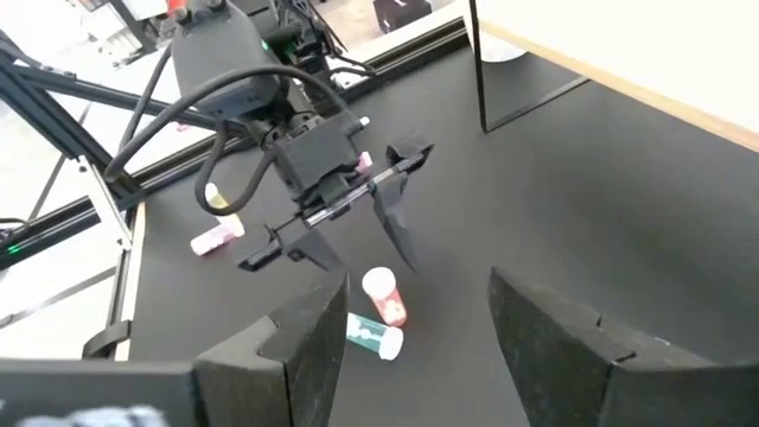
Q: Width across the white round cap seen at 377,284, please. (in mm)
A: Approx. 26 mm.
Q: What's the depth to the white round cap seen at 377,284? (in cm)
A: Approx. 31.3 cm.
